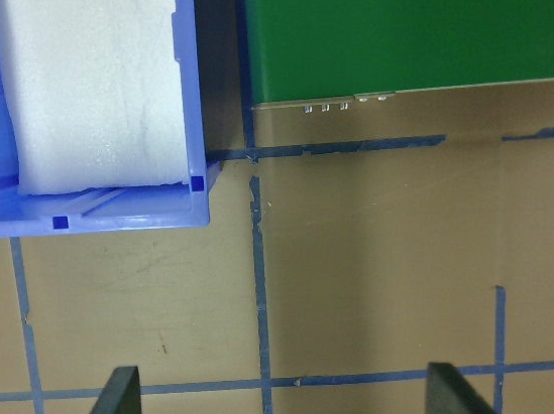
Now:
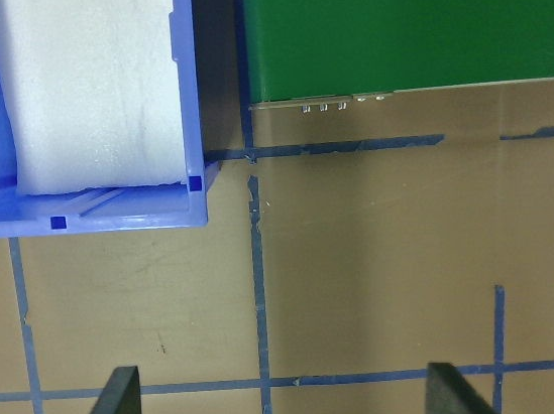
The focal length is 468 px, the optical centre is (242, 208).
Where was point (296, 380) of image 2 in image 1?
[297, 380]
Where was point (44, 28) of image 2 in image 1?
[46, 28]
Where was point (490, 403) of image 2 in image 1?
[491, 403]
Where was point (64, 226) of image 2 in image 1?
[65, 226]
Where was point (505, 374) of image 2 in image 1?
[505, 374]
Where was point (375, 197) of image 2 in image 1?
[377, 198]
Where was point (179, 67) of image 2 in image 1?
[181, 68]
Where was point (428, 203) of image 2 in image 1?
[429, 204]
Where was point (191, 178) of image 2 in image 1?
[193, 178]
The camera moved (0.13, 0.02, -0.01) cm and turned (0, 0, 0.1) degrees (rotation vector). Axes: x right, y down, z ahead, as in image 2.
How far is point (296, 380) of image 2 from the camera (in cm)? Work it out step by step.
Same point in image 1: (297, 380)
Lens distortion: small
With the camera's turn undone = (297, 380) rotated by (0, 0, -0.1) degrees = (297, 380)
Disparity in x = 297 - 296 = 1 px, too small to triangulate
Depth by eye ≈ 48.9 cm
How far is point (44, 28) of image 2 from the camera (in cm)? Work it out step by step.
Same point in image 1: (46, 28)
Lens distortion: small
With the camera's turn undone = (46, 28) rotated by (0, 0, -0.1) degrees = (46, 28)
Disparity in x = 46 - 44 = 2 px, too small to triangulate
Depth by eye ≈ 40.1 cm
